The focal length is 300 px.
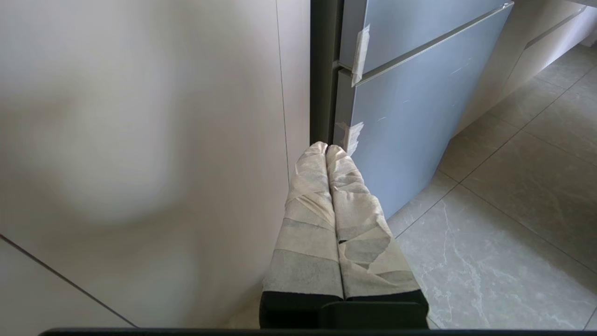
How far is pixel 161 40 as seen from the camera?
374 millimetres

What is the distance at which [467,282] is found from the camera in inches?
43.09

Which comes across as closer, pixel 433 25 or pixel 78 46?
pixel 78 46

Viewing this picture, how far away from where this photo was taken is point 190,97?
0.445m

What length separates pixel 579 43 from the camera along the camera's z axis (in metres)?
2.157

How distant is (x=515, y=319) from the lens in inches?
39.89

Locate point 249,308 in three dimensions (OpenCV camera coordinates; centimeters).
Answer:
(-16.8, 48.5, 106.0)

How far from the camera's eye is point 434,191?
1.364m

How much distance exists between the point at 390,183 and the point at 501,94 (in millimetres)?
1046

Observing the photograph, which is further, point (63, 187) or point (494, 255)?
point (494, 255)

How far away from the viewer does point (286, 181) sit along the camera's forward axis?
74.8cm

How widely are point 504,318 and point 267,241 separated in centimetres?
85.2

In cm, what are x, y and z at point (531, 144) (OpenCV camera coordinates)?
(119.8, -13.0, 154.4)

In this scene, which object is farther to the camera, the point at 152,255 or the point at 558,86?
the point at 558,86

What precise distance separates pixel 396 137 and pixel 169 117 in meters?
0.574

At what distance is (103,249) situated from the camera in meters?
0.507

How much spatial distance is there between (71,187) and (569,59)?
109.76 inches

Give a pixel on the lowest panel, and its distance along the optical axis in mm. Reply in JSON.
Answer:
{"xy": [410, 108], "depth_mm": 749}
